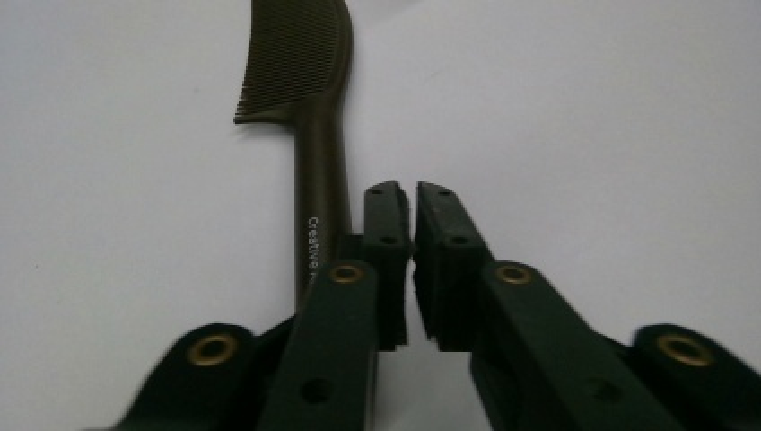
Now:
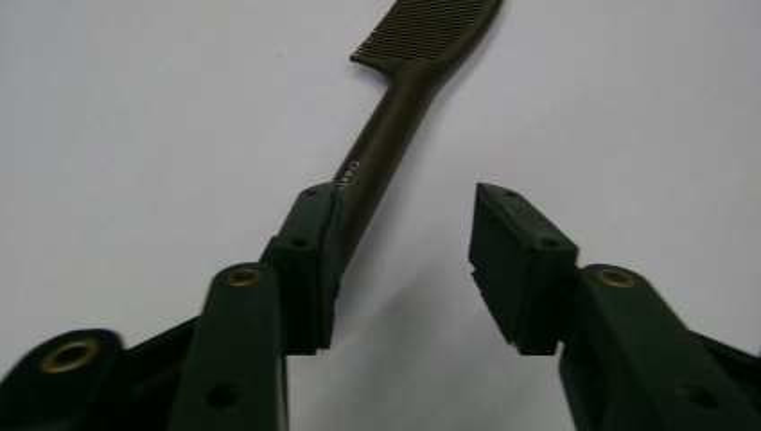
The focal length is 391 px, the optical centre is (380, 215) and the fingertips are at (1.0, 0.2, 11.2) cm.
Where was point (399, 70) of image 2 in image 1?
[296, 114]
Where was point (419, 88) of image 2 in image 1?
[328, 121]
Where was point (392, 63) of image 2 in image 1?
[282, 110]
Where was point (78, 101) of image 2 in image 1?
out of view
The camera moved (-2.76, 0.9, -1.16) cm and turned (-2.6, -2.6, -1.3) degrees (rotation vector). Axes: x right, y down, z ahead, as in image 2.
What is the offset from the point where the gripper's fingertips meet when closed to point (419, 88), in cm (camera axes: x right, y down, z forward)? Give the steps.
In image 1: (328, 121)
Lens distortion: small
Corrected for the turn = (328, 121) rotated by (2.6, 2.6, 1.3) degrees = (348, 102)
Shift in x = 348 - 419 = -71 px
Pixels from centre = 348 - 380 = -32 px
Depth = (focal length × move right - pixels from centre × move ahead) / shift = (391 × (-2.76) - (-32) × (-1.16)) / (-71) = (-1079.16 - 37.12) / (-71) = -1116.28 / (-71) = 15.7 cm
Right of the camera = (x - centre x) × depth / focal length = (419 - 380) × 15.7 / 391 = 1.6 cm
Down from the camera = (y - centre y) × depth / focal length = (88 - 215) × 15.7 / 391 = -5.1 cm
From the fingertips = (right, down, depth) - fingertips = (1.6, -5.1, 15.7) - (1.0, 0.2, 11.2) = (0.6, -5.3, 4.5) cm
Between the fingers? no
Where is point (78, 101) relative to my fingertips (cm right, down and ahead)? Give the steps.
In image 1: out of view, so can't triangulate
Depth by eye ≈ 18.9 cm
Right of the camera ≈ -14.8 cm
Down from the camera ≈ -5.6 cm
From the fingertips = (right, down, depth) - fingertips = (-14.8, -5.6, 18.9) - (1.0, 0.2, 11.2) = (-15.8, -5.8, 7.7) cm
Between the fingers? no
